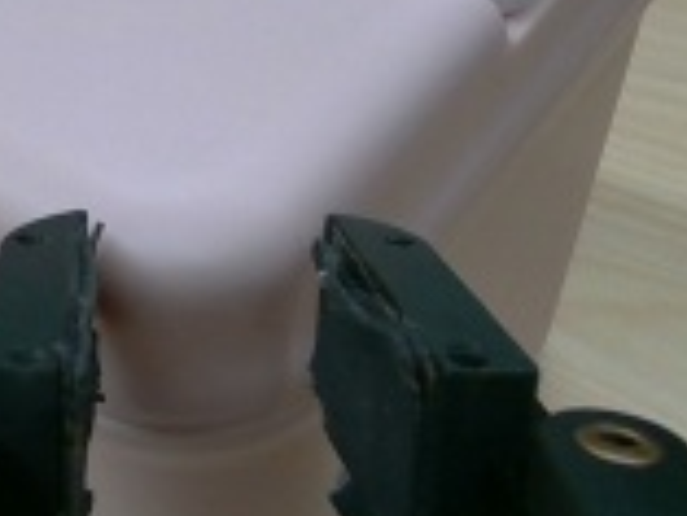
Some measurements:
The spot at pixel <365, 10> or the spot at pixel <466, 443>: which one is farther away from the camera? Between the spot at pixel <365, 10> and the spot at pixel <466, 443>, the greater distance from the camera belongs to the spot at pixel <365, 10>.
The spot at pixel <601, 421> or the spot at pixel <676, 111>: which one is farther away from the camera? Between the spot at pixel <601, 421> and the spot at pixel <676, 111>, the greater distance from the camera belongs to the spot at pixel <676, 111>.
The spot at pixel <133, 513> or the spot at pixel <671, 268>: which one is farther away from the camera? Between the spot at pixel <133, 513> and the spot at pixel <671, 268>, the greater distance from the camera belongs to the spot at pixel <671, 268>.
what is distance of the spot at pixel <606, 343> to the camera Looking through the camera, the spot at pixel <606, 343> is about 29.1 centimeters away.
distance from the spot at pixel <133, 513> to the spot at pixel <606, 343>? The vector from the spot at pixel <133, 513> to the spot at pixel <606, 343> has a length of 18.5 centimeters.
